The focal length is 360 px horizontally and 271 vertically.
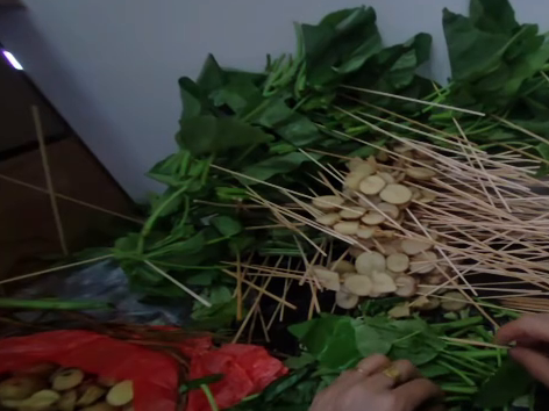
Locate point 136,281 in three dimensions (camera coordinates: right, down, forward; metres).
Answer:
(-0.147, 0.120, 0.495)

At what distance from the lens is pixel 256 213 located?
1.705ft

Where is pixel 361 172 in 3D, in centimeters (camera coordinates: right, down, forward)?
(9.6, -5.0, 42.9)

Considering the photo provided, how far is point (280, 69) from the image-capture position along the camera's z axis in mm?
518

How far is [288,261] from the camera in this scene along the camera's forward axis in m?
0.52

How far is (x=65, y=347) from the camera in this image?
16.69 inches

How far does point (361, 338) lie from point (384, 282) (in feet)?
0.28

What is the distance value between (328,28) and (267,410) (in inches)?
20.59

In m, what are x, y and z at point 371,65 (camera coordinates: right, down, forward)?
(0.114, -0.212, 0.457)

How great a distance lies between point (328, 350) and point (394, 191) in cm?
22.9

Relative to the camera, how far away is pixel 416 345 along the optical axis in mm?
285

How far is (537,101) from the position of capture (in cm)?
40.0

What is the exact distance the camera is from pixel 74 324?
1.587 feet

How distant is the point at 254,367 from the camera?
33.6 centimetres

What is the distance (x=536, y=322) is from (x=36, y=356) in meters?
0.46

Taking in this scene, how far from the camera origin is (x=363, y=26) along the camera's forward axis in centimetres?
45.8
